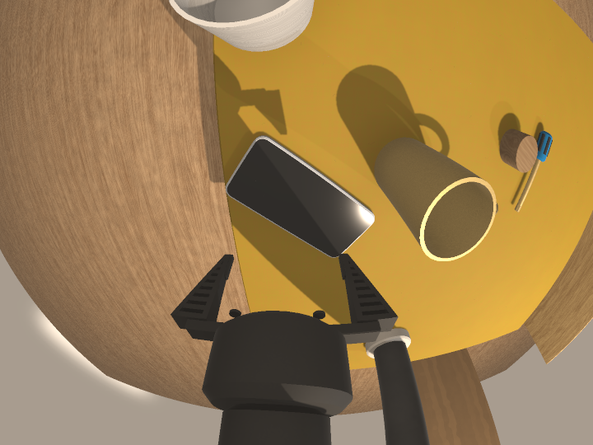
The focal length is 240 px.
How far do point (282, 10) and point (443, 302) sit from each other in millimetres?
445

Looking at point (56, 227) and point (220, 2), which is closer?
point (220, 2)

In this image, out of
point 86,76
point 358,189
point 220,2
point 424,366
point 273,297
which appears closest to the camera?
point 220,2

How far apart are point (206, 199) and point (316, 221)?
2.820ft

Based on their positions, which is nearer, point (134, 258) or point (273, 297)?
point (273, 297)

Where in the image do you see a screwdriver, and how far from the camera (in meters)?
(543, 153), 0.175 meters

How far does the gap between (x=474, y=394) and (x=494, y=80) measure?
1536 millimetres

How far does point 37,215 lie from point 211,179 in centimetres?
169.8

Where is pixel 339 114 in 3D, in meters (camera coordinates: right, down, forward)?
(0.039, -0.098, 0.197)

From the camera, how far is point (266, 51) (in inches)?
6.54

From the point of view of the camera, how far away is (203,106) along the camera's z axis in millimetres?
779

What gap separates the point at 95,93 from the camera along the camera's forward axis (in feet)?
2.27

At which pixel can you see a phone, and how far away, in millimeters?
[298,198], 233 millimeters

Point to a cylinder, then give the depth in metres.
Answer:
(518, 150), 0.169 metres

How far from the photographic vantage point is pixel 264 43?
0.452 feet

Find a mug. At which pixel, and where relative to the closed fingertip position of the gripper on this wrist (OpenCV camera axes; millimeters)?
(422, 188), offset (88, -44, -14)

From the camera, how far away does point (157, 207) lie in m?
1.01

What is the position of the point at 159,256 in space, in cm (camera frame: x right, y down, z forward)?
(-78.3, 19.5, 117.8)

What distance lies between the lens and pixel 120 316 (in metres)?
1.59

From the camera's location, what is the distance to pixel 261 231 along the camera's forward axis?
264mm

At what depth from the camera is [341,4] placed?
0.459ft
